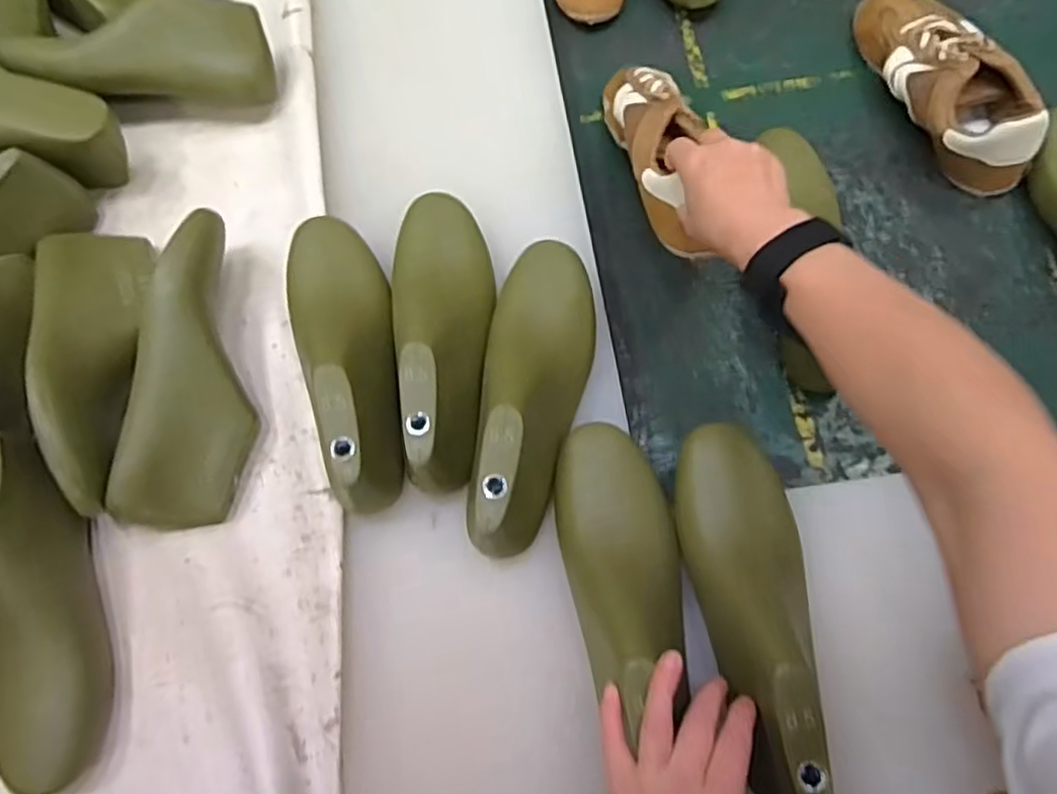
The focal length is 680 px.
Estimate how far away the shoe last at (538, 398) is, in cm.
50.2
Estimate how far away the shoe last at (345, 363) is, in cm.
53.0
